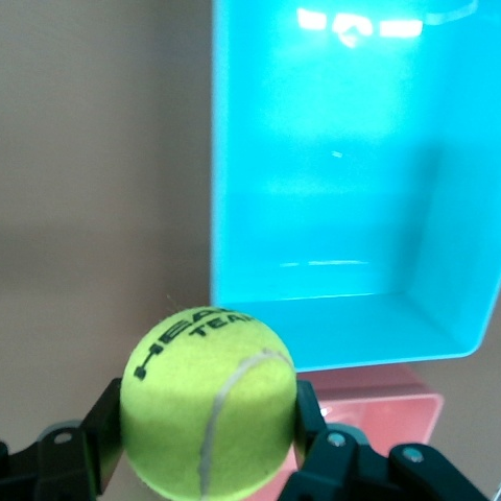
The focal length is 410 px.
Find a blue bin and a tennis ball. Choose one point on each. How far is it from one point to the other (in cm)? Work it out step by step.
Blue bin: pixel (382, 129), depth ~ 37.9 cm
Tennis ball: pixel (209, 390), depth ~ 12.5 cm
Difference across the image ~ 21.3 cm
Depth difference = 37.9 - 12.5 = 25.4 cm
Straight-line distance = sqrt(difference across the image**2 + depth difference**2) = sqrt(21.3**2 + 25.4**2) = 33.1 cm
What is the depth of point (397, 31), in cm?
34.6
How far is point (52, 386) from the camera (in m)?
0.424
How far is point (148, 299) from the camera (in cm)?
40.3
